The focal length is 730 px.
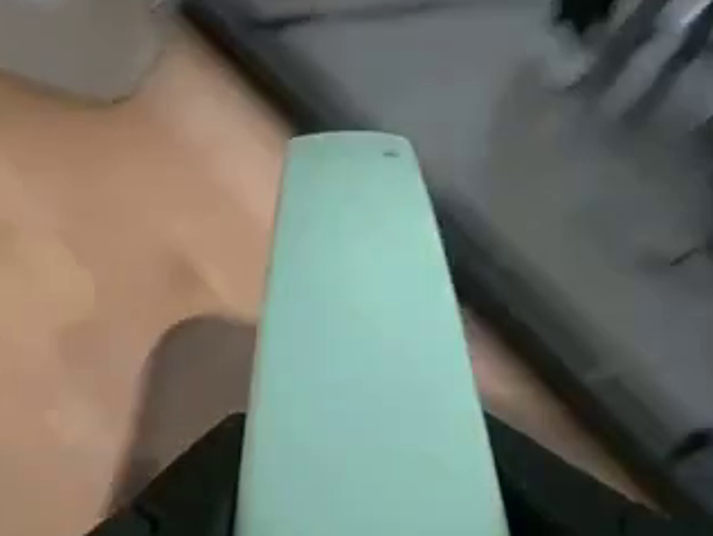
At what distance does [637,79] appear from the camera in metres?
2.624

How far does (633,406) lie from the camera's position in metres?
0.359

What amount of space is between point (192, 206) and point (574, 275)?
5.397 feet

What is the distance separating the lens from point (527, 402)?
0.355m

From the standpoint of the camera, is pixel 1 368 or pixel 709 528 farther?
pixel 709 528

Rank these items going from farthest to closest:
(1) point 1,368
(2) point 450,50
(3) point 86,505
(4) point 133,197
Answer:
1. (2) point 450,50
2. (4) point 133,197
3. (1) point 1,368
4. (3) point 86,505

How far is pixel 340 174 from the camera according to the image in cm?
13.9

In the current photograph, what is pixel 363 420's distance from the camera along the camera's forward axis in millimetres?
83

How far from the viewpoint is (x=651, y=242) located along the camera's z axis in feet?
6.957

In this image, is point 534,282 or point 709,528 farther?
point 534,282

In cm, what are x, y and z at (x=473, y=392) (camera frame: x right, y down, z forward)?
(1.4, 1.5, 8.8)

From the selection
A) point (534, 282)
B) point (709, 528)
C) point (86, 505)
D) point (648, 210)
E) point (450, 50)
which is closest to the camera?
point (86, 505)

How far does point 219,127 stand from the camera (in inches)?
16.89

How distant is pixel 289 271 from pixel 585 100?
2642 millimetres

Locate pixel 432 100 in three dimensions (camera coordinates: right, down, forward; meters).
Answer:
(0.223, -0.506, 2.295)

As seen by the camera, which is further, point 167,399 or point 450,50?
point 450,50

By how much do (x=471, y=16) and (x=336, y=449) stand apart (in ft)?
9.542

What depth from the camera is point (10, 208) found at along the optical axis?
332 millimetres

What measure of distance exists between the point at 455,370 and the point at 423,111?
2.195 metres

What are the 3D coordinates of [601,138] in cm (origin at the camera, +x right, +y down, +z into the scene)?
(77.2, -40.7, 245.2)

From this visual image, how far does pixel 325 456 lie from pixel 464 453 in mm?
15

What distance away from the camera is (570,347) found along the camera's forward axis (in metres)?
0.372

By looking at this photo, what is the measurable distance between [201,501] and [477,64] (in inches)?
103.07
